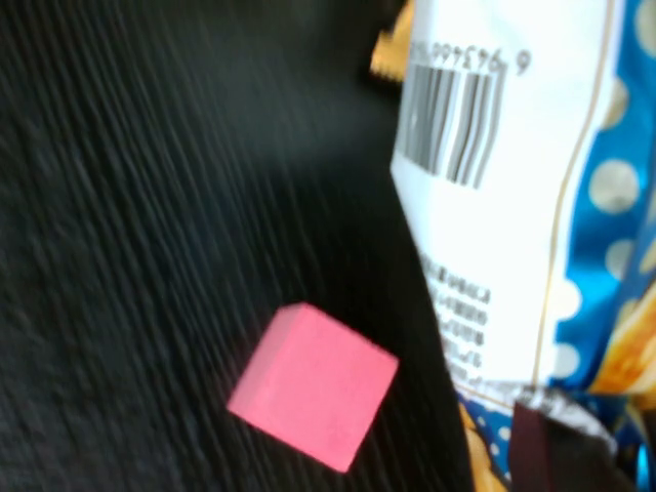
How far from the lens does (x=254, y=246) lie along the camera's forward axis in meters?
0.213

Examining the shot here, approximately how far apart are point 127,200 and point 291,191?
5.5cm

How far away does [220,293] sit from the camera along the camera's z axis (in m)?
0.207

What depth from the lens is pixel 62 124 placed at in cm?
19.5

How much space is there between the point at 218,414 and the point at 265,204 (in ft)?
0.238

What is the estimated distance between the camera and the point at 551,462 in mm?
87

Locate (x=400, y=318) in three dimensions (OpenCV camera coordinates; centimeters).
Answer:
(2.8, 2.2, 23.1)

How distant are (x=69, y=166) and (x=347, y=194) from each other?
3.69 inches

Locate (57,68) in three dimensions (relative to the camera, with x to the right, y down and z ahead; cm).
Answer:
(-8.4, -6.0, 19.6)

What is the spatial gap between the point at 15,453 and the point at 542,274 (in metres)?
0.163

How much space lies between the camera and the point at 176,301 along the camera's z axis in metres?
0.203

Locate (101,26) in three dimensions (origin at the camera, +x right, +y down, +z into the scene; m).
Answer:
(-0.072, -0.075, 0.201)

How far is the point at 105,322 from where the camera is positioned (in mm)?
195

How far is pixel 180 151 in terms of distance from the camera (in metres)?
0.207

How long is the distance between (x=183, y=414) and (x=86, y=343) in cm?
3.8

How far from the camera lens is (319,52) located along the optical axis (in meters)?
0.226

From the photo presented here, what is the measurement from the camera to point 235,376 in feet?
0.682

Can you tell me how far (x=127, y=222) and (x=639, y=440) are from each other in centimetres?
15.8
